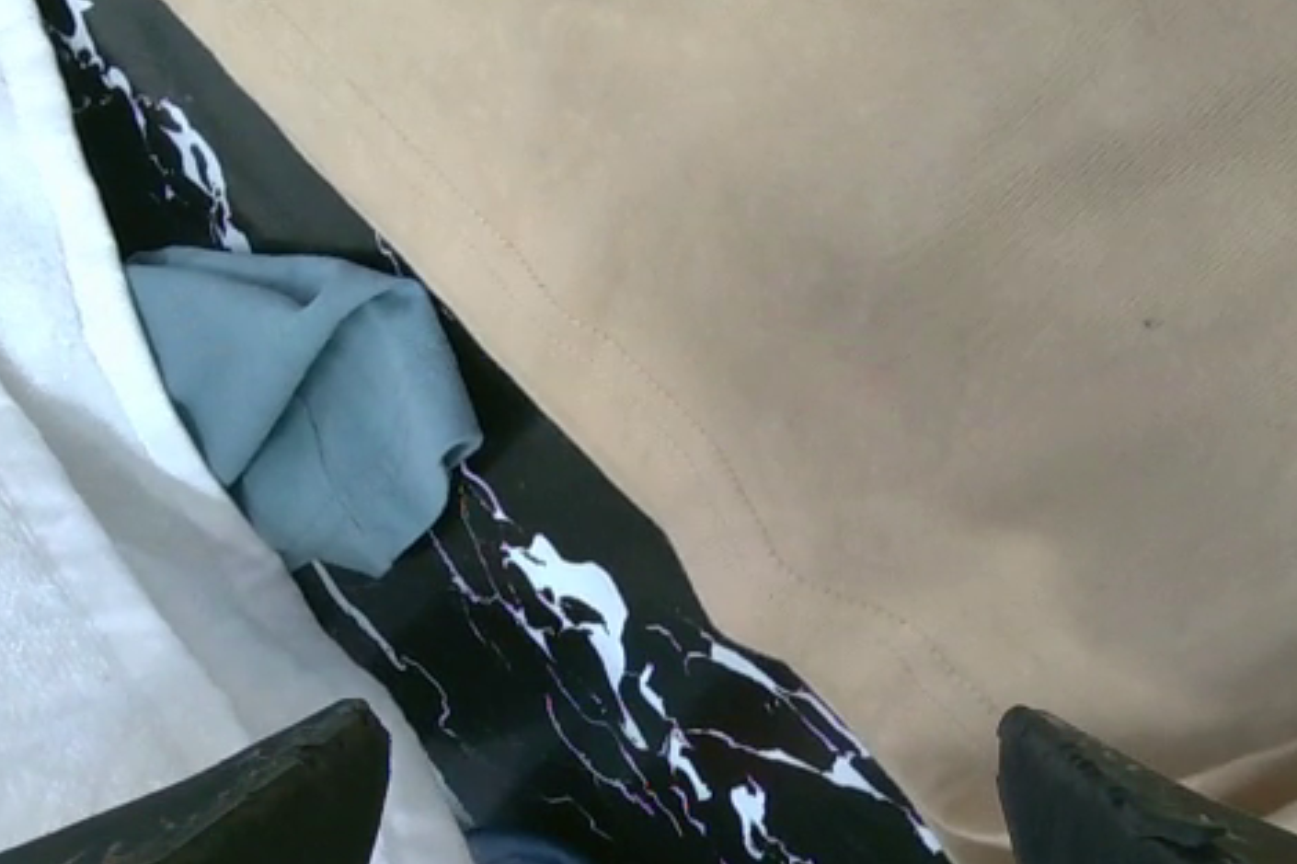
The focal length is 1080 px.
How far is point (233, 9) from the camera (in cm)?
22.6
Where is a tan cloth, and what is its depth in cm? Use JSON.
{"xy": [1066, 313], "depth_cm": 14.4}
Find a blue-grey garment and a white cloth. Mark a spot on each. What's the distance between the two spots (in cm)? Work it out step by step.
Blue-grey garment: pixel (310, 382), depth: about 27.0 cm
White cloth: pixel (59, 625), depth: about 24.7 cm
Gap in the image plane: about 7.9 cm
Depth gap = 27.0 - 24.7 = 2.3 cm
Straight-line distance = sqrt(gap in the image plane^2 + depth gap^2) = sqrt(7.9^2 + 2.3^2) = 8.2 cm
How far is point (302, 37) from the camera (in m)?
0.21
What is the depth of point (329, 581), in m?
0.33
